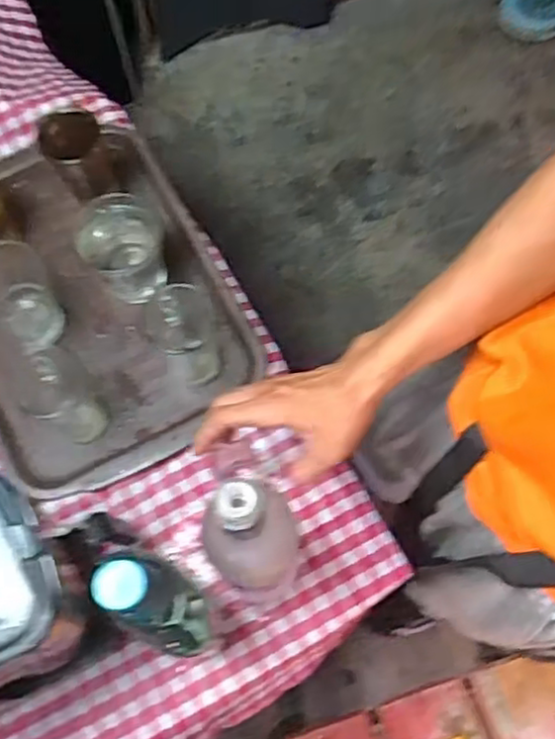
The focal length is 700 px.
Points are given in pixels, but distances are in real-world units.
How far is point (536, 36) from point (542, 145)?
0.275 m

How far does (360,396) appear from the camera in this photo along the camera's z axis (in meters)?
0.519

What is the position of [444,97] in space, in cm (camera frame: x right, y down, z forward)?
(38.7, -63.2, 169.3)

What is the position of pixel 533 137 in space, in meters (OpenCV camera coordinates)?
(0.571, -0.518, 1.633)

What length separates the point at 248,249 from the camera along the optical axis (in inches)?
60.87

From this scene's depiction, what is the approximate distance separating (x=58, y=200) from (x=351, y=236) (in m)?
0.844

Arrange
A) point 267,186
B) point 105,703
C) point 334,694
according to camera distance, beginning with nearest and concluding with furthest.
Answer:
point 105,703
point 334,694
point 267,186

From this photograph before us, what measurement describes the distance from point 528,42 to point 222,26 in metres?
0.716

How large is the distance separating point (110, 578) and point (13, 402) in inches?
14.99

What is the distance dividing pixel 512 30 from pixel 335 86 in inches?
16.39

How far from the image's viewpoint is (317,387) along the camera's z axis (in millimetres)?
529

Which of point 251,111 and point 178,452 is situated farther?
point 251,111

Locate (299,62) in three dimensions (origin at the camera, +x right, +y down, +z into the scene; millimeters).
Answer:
(51, -745, 1753)

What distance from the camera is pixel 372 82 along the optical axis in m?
1.749

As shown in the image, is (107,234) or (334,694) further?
(334,694)

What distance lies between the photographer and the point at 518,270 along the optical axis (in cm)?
49.2

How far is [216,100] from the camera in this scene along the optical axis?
5.534ft

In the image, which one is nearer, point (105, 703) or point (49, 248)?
point (105, 703)

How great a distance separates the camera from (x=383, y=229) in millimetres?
1578

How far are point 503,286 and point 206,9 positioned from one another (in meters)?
1.443

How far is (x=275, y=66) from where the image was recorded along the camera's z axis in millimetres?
1735

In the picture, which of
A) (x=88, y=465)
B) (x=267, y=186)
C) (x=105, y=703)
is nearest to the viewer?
(x=105, y=703)

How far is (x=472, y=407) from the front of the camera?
0.541 metres
